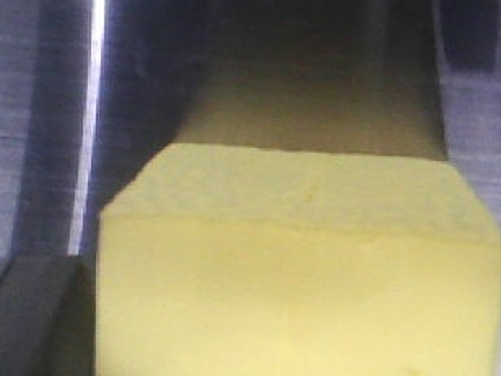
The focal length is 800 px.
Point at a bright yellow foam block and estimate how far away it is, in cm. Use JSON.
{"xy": [301, 303], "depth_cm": 10.7}
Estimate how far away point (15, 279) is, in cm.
9.8
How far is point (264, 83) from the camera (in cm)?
16.5
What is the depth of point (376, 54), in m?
0.164
